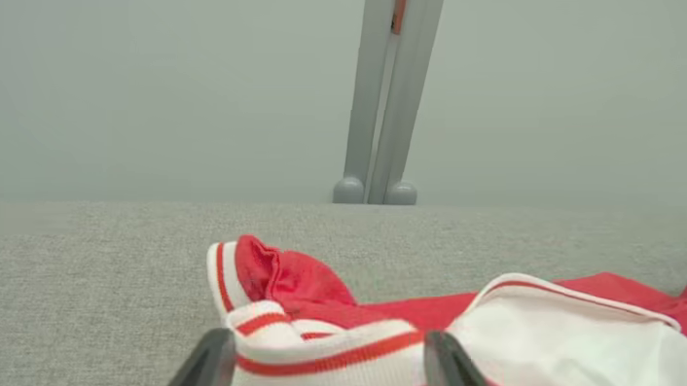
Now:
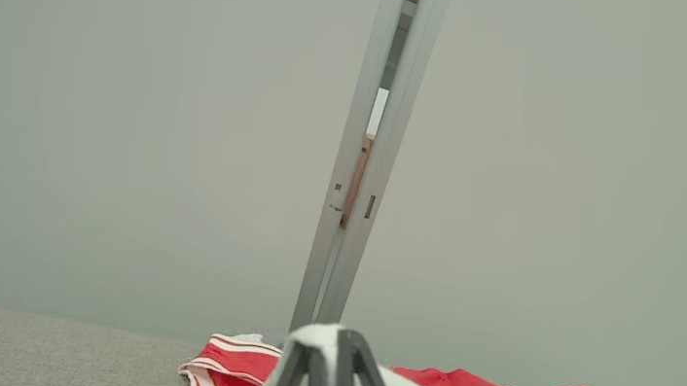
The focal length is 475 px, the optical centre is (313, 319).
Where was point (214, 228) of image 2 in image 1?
[221, 38]
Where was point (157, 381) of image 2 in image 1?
[147, 282]
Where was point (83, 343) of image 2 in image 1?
[38, 235]
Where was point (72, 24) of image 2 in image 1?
out of view
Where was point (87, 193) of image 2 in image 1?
[40, 17]
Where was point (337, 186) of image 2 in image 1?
out of view
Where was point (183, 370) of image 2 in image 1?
[188, 257]
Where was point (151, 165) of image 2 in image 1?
out of view
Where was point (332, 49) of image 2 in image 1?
out of view
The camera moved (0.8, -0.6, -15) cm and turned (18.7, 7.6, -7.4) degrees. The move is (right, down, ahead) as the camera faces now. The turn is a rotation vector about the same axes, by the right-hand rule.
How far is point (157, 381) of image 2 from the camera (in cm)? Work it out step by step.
Match in image 1: (147, 282)
Lens distortion: small
With the camera's turn undone = (147, 282) rotated by (-18.7, -7.6, 7.4) degrees = (64, 414)
Parallax in x = 64 - 157 = -93 px
Pixels from centre = 64 - 313 = -249 px
Depth = (focal length × move right - pixels from centre × move ahead) / parallax = (475 × 0.8 - (-249) × (-15)) / (-93) = (380 - 3735) / (-93) = -3355 / (-93) = 36.1 cm
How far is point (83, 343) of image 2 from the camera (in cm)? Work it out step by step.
Match in image 1: (38, 235)
Lens distortion: small
With the camera's turn undone = (38, 235) rotated by (-18.7, -7.6, 7.4) degrees = (-44, 349)
Parallax in x = -44 - 83 = -127 px
Pixels from centre = -44 - 313 = -357 px
Depth = (focal length × move right - pixels from centre × move ahead) / parallax = (475 × 0.8 - (-357) × (-15)) / (-127) = (380 - 5355) / (-127) = -4975 / (-127) = 39.2 cm
